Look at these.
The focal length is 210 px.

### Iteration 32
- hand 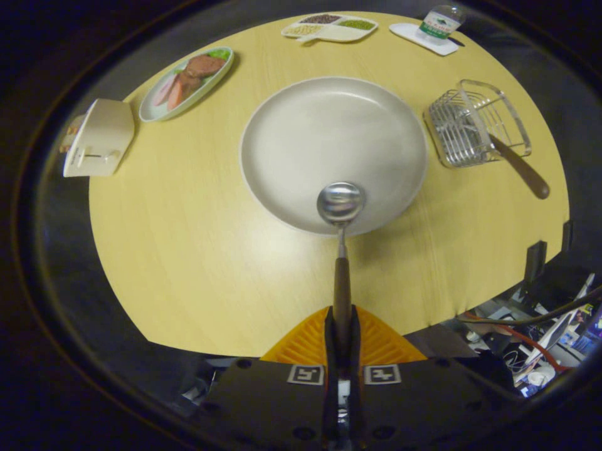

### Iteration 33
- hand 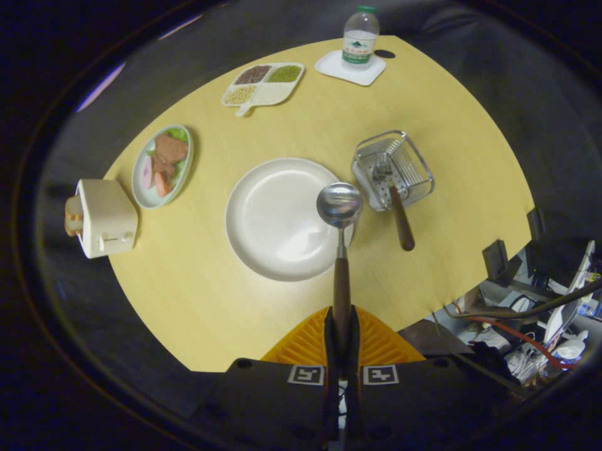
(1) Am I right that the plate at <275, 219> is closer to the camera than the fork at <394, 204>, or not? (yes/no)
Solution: No
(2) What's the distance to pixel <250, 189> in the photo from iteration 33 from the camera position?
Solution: By my estimate, pixel <250, 189> in the photo from iteration 33 is 34.1 cm from the camera.
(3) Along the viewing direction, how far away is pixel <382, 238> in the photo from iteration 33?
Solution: By my estimate, pixel <382, 238> in the photo from iteration 33 is 31.4 cm from the camera.
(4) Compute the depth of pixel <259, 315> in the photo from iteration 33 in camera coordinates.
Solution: Pixel <259, 315> in the photo from iteration 33 lies at roughly 34.9 cm from the camera.
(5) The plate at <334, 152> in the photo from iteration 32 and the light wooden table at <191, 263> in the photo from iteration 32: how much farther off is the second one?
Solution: The extra depth of the light wooden table at <191, 263> in the photo from iteration 32 over the plate at <334, 152> in the photo from iteration 32 is 4.9 cm.
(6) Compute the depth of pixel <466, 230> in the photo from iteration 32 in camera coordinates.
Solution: Pixel <466, 230> in the photo from iteration 32 has a depth from the camera of 20.5 cm.
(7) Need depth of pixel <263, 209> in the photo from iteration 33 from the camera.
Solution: The z-distance from the camera to pixel <263, 209> in the photo from iteration 33 is 34.2 cm.
